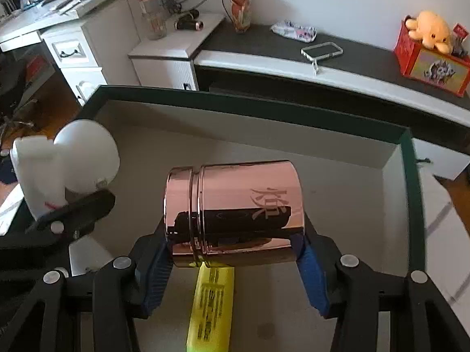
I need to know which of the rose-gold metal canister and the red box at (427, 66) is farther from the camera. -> Comparing the red box at (427, 66) and the rose-gold metal canister, the more distant object is the red box.
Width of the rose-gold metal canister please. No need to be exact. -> For the rose-gold metal canister, the width is 0.05 metres.
